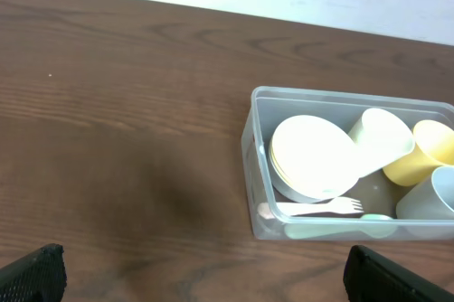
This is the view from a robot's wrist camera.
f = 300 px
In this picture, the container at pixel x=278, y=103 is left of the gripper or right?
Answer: right
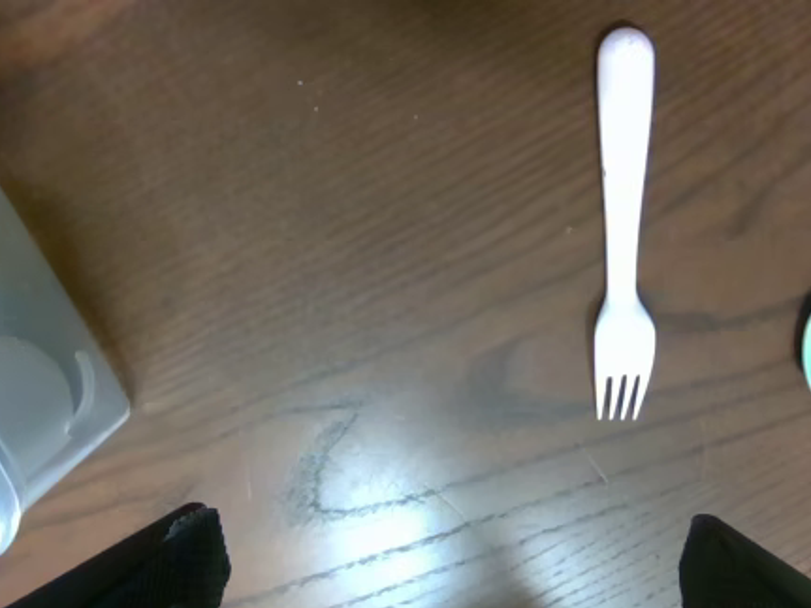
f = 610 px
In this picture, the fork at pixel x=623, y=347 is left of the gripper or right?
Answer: right
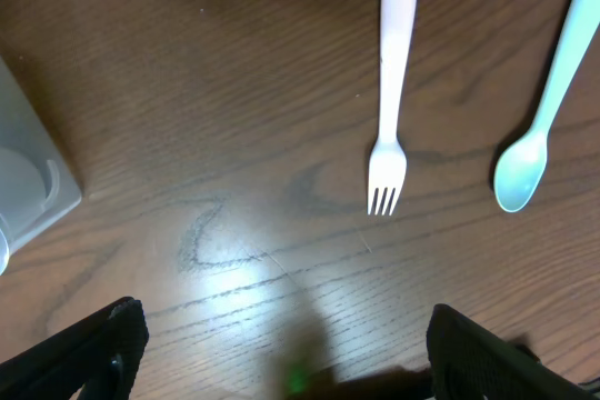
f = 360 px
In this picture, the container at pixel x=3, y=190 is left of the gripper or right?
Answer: left
